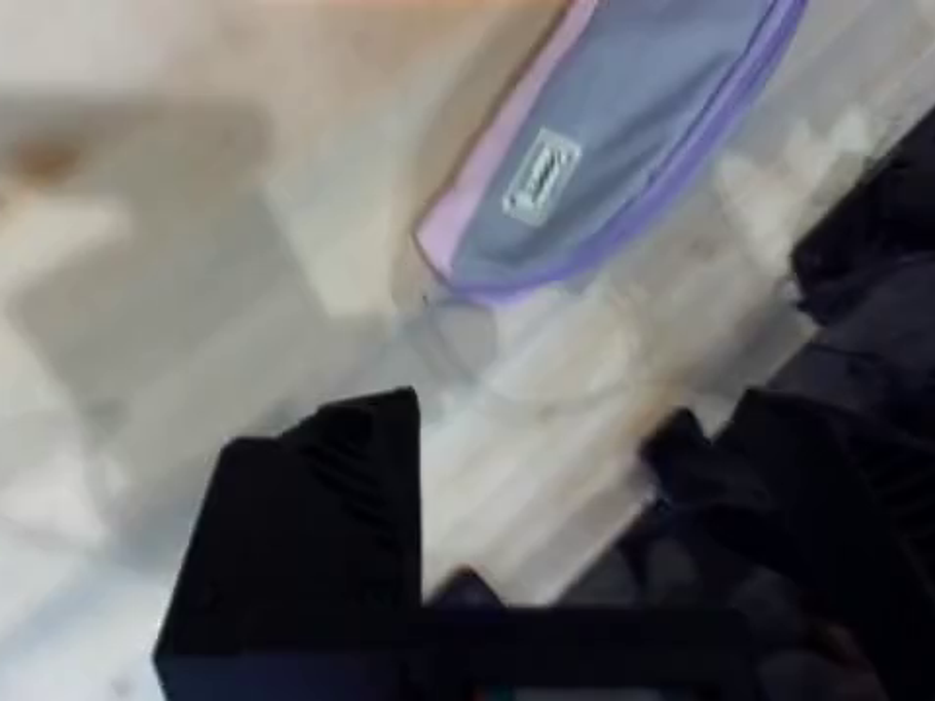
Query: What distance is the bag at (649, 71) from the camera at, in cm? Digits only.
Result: 30.9
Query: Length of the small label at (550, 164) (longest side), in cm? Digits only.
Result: 4.0
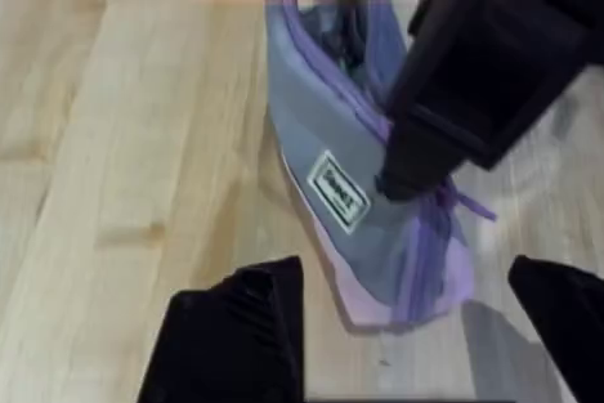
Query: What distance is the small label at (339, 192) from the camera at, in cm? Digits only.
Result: 22.8
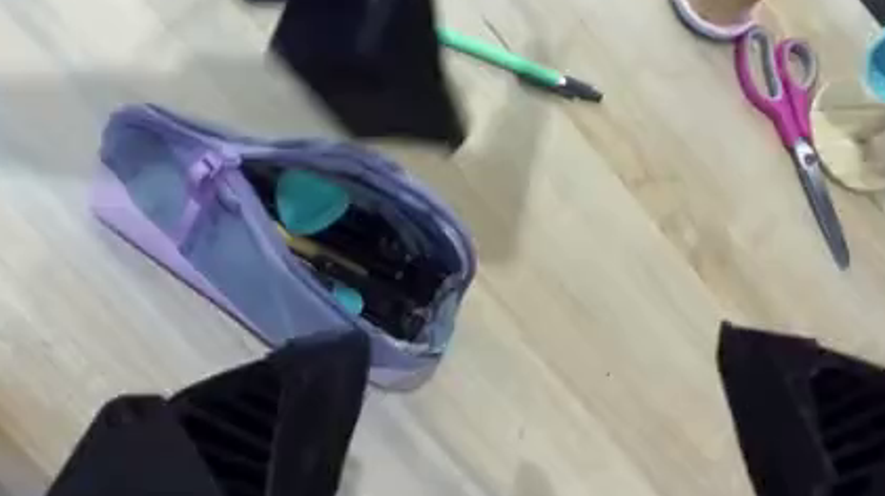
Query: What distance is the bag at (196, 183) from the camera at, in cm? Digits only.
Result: 38.0
